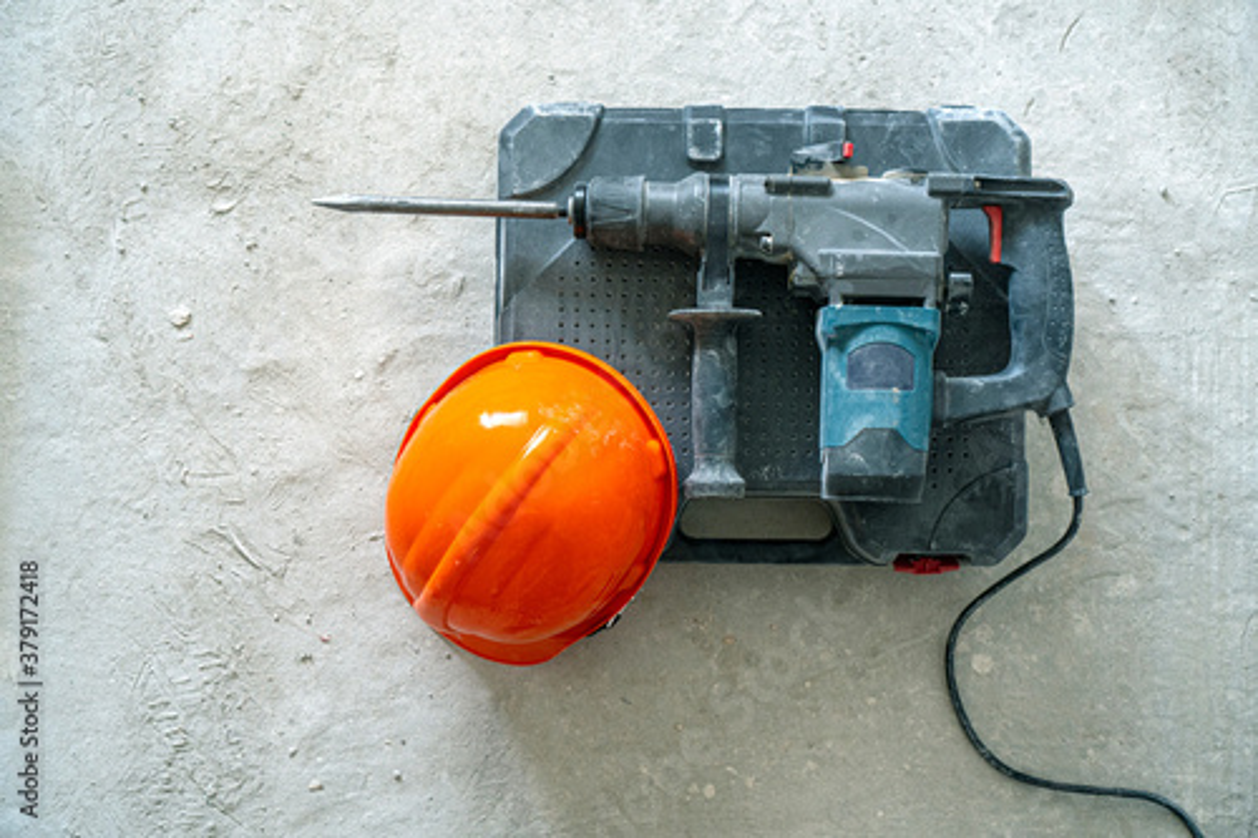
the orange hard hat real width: 0.21 m
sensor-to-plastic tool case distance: 0.86 m
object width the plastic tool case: 0.44 m
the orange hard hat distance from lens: 0.76 m
